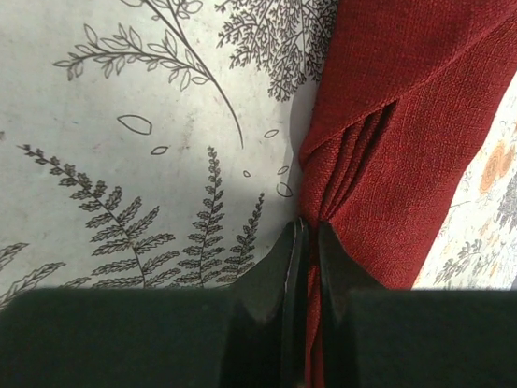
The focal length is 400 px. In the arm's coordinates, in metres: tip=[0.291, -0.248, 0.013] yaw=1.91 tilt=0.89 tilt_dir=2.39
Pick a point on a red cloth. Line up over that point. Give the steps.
Red cloth: pixel (441, 14)
Going straight down, the gripper lands at: (298, 219)
Error right in the image ≈ 0.036 m
Error up in the image ≈ 0.072 m
Image right, in the arm's axes = (cos(yaw), sin(yaw)) = (cos(1.91), sin(1.91)) = (-0.333, 0.943)
Image up, in the arm's axes = (-sin(yaw), cos(yaw)) = (-0.943, -0.333)
Move = error right × image right + error up × image up = 0.036 × (-0.333, 0.943) + 0.072 × (-0.943, -0.333) = (-0.080, 0.010) m
Goal = tip + move = (0.291, -0.248) + (-0.080, 0.010) = (0.211, -0.238) m
Length of the move = √((-0.080)² + 0.010²) = 0.081 m
Lined up before the move (within 0.02 m)? 0.081 ≥ 0.02, so no
